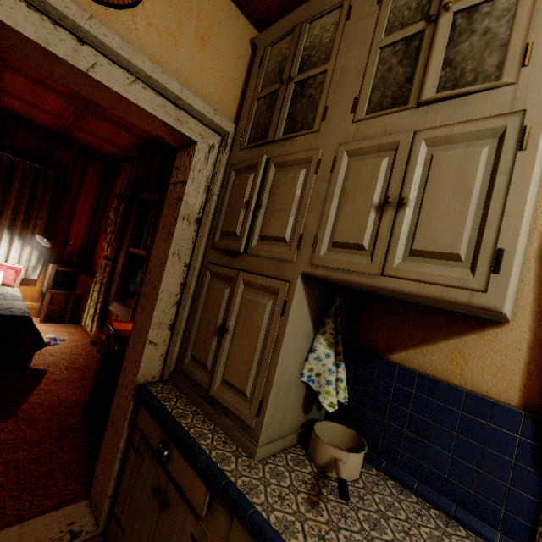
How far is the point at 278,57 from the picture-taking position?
1.42 metres

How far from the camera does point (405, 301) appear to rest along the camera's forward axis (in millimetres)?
1257

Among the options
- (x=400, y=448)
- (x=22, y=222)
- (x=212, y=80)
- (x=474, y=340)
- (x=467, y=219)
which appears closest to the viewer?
(x=467, y=219)

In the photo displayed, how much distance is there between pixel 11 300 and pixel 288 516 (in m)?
4.03

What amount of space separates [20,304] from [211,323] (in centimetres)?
321

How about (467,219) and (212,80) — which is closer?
(467,219)

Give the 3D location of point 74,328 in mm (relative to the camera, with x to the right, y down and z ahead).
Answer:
(-3142, 912, 4324)

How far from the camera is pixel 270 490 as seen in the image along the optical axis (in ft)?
2.94

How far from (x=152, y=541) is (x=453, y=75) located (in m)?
2.00

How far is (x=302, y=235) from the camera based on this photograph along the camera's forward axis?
109 cm

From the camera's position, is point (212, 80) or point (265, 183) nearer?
point (265, 183)

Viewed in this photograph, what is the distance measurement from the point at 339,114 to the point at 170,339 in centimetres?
138

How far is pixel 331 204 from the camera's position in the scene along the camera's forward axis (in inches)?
39.9

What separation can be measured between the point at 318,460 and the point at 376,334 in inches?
23.7

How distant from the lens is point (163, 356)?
1.51 m

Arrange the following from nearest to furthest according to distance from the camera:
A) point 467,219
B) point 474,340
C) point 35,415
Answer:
1. point 467,219
2. point 474,340
3. point 35,415

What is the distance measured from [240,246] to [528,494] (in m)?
1.35

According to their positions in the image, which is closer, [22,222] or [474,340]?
[474,340]

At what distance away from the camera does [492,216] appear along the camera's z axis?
2.27ft

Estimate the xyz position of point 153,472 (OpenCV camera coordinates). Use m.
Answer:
(-0.52, 0.89, 1.20)

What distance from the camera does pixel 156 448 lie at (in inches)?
46.4

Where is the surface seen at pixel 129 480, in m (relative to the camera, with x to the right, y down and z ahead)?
(-0.68, 1.02, 1.32)

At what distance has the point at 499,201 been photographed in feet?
2.26
